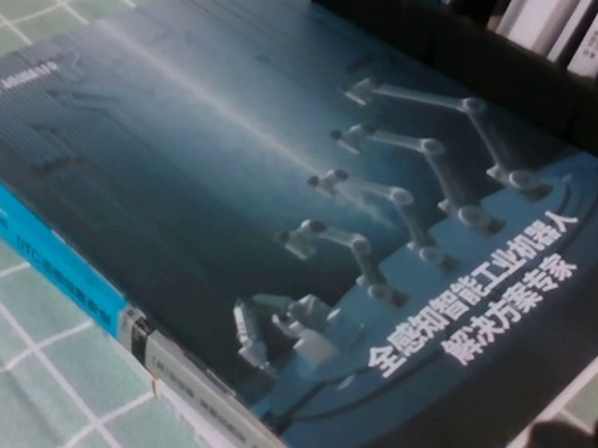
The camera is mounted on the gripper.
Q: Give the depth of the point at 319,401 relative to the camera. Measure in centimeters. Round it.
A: Along the camera's viewing axis, the point at 319,401 is 33 centimeters out.
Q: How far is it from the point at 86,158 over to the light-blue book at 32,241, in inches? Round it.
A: The point at 86,158 and the light-blue book at 32,241 are 2 inches apart.
